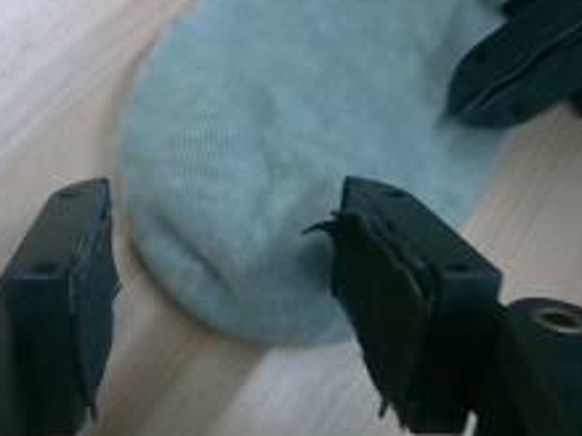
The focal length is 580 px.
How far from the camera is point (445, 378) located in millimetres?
81

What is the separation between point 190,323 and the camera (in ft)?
0.385

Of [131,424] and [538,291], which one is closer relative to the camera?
[131,424]

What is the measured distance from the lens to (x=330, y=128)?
136 millimetres

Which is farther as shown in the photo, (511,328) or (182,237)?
(182,237)

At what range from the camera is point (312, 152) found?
0.430ft

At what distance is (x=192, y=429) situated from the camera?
4.42 inches

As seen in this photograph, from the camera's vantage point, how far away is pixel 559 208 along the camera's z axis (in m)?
0.161

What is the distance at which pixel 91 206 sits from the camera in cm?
9.0

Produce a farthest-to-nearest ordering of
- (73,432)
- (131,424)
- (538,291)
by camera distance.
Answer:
(538,291) → (131,424) → (73,432)

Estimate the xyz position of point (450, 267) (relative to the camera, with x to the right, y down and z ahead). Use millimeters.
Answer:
(20, 6, 79)

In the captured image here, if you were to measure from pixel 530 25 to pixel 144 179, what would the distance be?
8.5cm

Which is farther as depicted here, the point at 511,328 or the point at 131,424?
the point at 131,424

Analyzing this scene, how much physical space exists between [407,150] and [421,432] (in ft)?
0.250

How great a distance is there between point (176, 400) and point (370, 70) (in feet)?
0.294

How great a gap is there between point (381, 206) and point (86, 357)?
5.1cm

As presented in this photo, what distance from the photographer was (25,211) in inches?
4.32

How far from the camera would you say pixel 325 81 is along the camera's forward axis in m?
0.141

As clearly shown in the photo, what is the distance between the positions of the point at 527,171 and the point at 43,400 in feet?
0.433

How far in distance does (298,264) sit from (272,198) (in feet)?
0.052

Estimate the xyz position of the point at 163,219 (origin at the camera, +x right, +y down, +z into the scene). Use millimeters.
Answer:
(-26, 0, 114)

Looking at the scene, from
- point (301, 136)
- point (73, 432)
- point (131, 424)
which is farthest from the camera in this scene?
point (301, 136)

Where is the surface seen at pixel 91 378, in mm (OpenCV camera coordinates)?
(-29, 23, 80)
